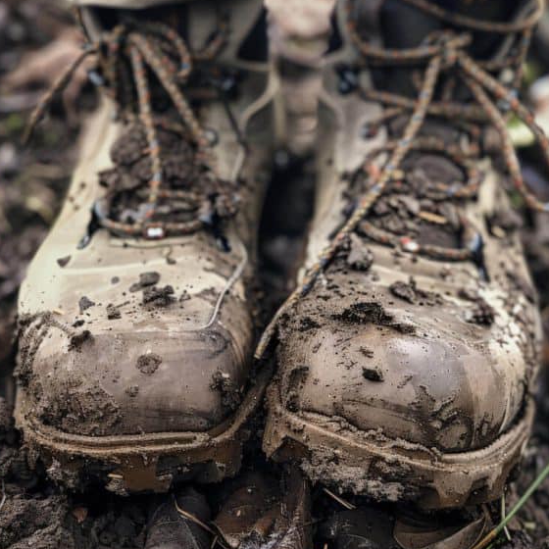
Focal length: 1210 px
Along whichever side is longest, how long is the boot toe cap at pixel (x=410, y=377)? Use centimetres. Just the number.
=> 10.0
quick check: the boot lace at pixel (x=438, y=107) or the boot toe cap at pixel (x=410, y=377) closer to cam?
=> boot toe cap
